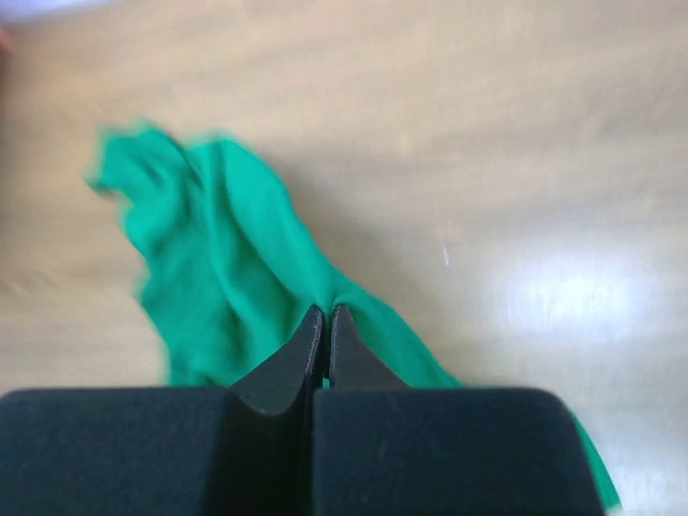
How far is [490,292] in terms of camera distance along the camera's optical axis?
0.975 ft

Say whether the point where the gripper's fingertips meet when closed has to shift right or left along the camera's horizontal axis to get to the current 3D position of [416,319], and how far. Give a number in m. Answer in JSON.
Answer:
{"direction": "right", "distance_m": 0.057}

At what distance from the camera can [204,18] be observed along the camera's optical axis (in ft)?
1.343

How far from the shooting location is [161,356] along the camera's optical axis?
35.9 centimetres

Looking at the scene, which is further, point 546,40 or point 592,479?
point 546,40

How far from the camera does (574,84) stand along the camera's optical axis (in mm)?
305

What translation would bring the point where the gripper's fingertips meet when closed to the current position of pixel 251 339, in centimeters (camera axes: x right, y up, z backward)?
(-6.7, -4.1, -17.3)

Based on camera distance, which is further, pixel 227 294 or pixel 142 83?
pixel 142 83

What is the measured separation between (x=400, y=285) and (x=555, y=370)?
118mm

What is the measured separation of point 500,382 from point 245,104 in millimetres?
311

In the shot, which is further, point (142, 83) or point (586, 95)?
point (142, 83)

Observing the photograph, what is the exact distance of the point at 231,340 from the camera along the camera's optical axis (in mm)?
332

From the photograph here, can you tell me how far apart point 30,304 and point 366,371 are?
44.9 cm

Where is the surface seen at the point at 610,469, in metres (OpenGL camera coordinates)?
(0.165, -0.131, -0.261)

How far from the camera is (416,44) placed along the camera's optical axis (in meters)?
0.344

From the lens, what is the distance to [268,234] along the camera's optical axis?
1.007 ft

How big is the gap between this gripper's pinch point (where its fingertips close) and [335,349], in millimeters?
47

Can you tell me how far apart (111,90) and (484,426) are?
504 millimetres

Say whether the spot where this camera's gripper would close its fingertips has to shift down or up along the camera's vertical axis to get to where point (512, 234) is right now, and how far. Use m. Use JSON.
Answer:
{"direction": "up", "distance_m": 0.038}

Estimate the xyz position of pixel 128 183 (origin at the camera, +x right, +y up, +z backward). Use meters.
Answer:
(-0.197, 0.069, -0.377)

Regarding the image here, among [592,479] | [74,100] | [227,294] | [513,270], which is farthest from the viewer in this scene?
[74,100]

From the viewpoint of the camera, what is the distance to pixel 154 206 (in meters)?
0.356

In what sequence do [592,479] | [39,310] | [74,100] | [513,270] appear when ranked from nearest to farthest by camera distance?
[592,479] → [513,270] → [39,310] → [74,100]

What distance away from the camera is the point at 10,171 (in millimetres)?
448

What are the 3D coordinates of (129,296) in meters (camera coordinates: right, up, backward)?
(-0.196, -0.032, -0.379)

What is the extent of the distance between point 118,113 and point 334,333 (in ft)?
1.355

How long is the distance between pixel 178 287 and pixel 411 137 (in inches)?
8.85
